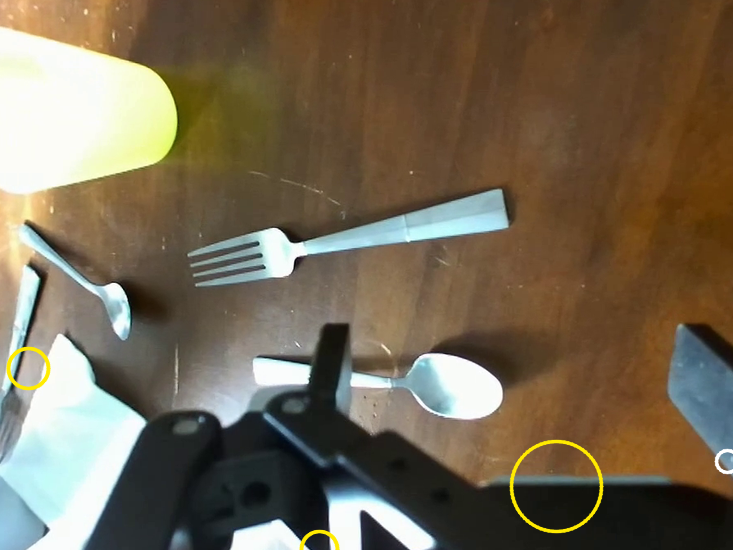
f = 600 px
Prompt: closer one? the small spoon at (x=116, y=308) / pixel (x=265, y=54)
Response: That's pixel (x=265, y=54).

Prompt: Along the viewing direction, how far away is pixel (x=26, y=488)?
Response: Around 52.2 centimeters.

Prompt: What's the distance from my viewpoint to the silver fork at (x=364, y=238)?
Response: The depth is 31.7 centimeters.

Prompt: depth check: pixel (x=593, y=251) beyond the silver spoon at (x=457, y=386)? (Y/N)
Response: N.

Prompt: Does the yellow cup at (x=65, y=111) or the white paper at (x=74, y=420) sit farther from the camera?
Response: That's the white paper.

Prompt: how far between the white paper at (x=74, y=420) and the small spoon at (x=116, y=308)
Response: Close to 12.1 centimeters.

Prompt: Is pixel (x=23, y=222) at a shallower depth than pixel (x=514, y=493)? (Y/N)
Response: N.

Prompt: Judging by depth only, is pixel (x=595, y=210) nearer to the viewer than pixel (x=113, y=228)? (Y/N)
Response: Y.

